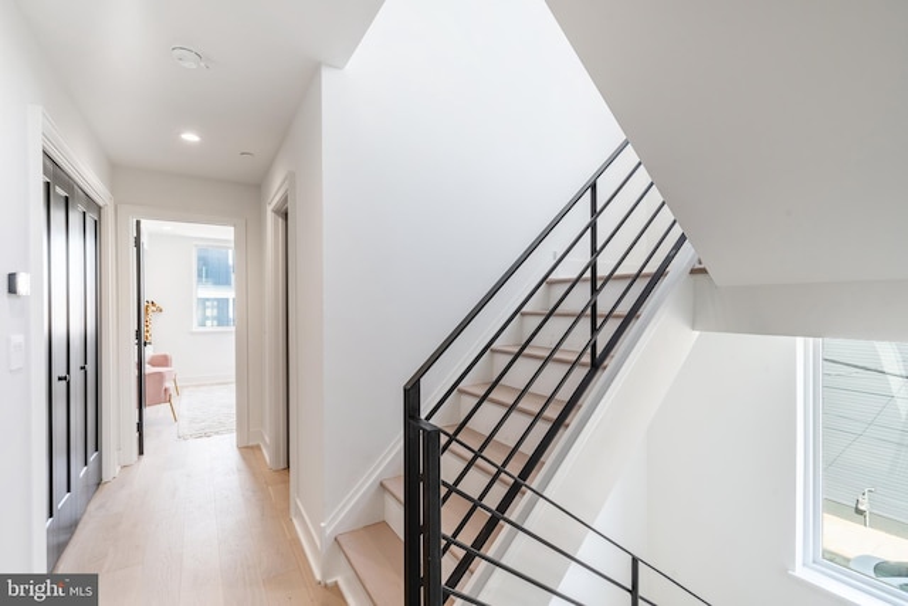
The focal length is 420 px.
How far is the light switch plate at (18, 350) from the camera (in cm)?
156.8
